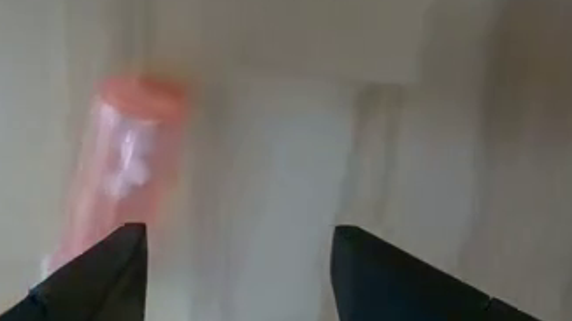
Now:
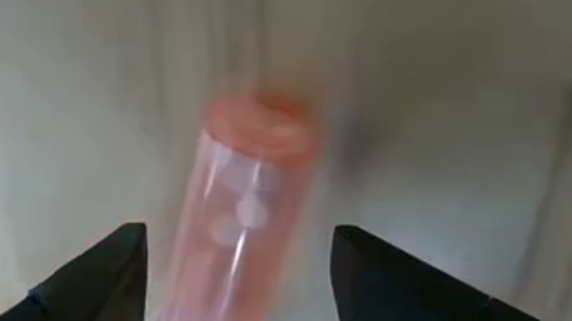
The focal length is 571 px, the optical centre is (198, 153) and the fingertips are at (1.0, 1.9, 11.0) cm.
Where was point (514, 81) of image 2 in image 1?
[324, 78]
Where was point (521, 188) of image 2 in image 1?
[332, 162]
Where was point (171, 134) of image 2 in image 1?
[74, 108]
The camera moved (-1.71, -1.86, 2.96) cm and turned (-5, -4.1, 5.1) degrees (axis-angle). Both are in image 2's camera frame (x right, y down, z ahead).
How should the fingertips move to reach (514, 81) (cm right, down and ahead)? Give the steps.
In image 1: (324, 78)
Lens distortion: small
With the camera's turn undone = (324, 78) rotated by (5, 4.1, -5.1) degrees = (360, 12)
Parallax in x = 360 - 514 = -154 px
Pixels from centre = 360 - 198 = 162 px
Depth = (focal length * move right - pixels from centre * move ahead) / parallax = (571 * (-1.71) - 162 * 2.96) / (-154) = (-976.41 - 479.52) / (-154) = -1455.93 / (-154) = 9.5 cm
Right of the camera = (x - centre x) * depth / focal length = (514 - 198) * 9.5 / 571 = 5.3 cm
Down from the camera = (y - centre y) * depth / focal length = (81 - 153) * 9.5 / 571 = -1.2 cm
Offset = (right, down, depth) - fingertips = (5.3, -1.2, 9.5) - (1.0, 1.9, 11.0) = (4.3, -3.1, -1.5) cm
Between the fingers? no
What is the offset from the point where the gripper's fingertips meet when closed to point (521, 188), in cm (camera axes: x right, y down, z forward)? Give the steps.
In image 1: (332, 162)
Lens distortion: small
With the camera's turn undone = (332, 162) rotated by (5, 4.1, -5.1) degrees = (374, 98)
Parallax in x = 374 - 521 = -147 px
Pixels from centre = 374 - 198 = 176 px
Depth = (focal length * move right - pixels from centre * move ahead) / parallax = (571 * (-1.71) - 176 * 2.96) / (-147) = (-976.41 - 520.96) / (-147) = -1497.37 / (-147) = 10.2 cm
Right of the camera = (x - centre x) * depth / focal length = (521 - 198) * 10.2 / 571 = 5.8 cm
Down from the camera = (y - centre y) * depth / focal length = (188 - 153) * 10.2 / 571 = 0.6 cm
Offset = (right, down, depth) - fingertips = (5.8, 0.6, 10.2) - (1.0, 1.9, 11.0) = (4.8, -1.3, -0.8) cm
Between the fingers? maybe
